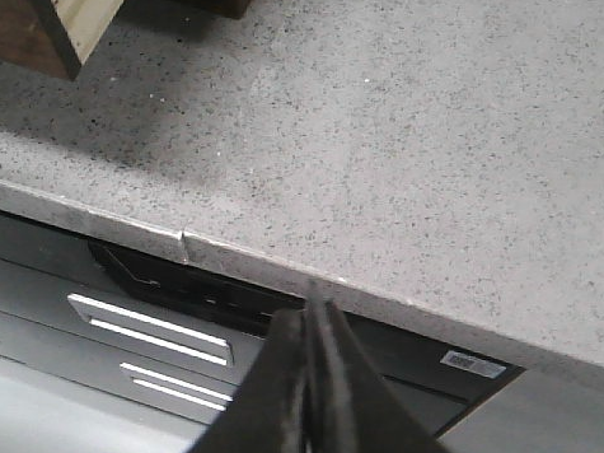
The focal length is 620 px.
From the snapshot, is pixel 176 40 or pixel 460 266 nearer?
pixel 460 266

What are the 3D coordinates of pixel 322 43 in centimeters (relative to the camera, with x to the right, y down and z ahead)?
(1.4, -12.9, 43.4)

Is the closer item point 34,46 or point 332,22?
point 34,46

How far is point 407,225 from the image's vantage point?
0.369m

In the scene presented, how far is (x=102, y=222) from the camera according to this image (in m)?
0.373

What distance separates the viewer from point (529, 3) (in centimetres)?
46.2

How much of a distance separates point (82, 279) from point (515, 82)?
1.333ft

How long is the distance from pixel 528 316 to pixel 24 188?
296 millimetres

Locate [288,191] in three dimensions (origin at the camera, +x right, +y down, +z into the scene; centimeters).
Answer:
(-0.8, -2.1, 37.7)

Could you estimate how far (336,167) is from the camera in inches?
15.23

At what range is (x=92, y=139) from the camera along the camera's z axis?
1.273ft

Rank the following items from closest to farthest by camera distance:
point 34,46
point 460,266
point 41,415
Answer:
point 34,46, point 460,266, point 41,415

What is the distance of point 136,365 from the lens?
2.646 ft

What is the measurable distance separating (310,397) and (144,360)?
0.723 meters

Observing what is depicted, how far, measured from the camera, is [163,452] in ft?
3.653

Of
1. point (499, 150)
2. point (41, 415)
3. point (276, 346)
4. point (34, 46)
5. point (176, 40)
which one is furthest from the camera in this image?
point (41, 415)

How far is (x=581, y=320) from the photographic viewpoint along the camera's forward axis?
347 millimetres

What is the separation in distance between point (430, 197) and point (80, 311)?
434 millimetres

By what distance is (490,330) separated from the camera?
13.50 inches

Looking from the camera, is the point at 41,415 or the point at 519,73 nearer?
the point at 519,73

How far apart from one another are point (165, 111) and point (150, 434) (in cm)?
86.3

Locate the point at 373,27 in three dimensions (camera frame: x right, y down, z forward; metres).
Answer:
(0.051, -0.143, 0.444)

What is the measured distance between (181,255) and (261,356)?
295mm
